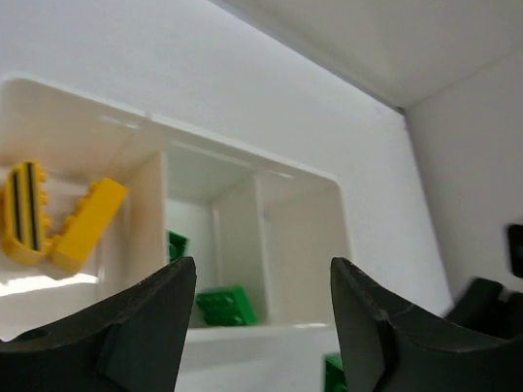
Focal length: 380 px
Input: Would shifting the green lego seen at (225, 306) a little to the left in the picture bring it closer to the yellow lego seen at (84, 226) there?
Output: yes
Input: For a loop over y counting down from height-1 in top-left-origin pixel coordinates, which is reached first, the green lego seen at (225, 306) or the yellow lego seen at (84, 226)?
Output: the green lego
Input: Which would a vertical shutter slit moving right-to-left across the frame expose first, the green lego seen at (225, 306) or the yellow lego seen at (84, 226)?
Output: the green lego
